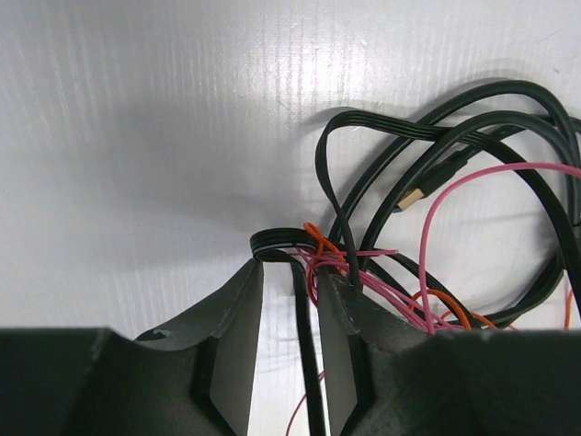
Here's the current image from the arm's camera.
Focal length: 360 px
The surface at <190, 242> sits 16 cm from the camera.
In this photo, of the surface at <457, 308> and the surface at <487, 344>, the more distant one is the surface at <457, 308>.
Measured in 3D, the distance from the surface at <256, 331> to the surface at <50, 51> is 12 cm.
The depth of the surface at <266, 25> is 13 cm.
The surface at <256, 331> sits 13 cm from the camera.
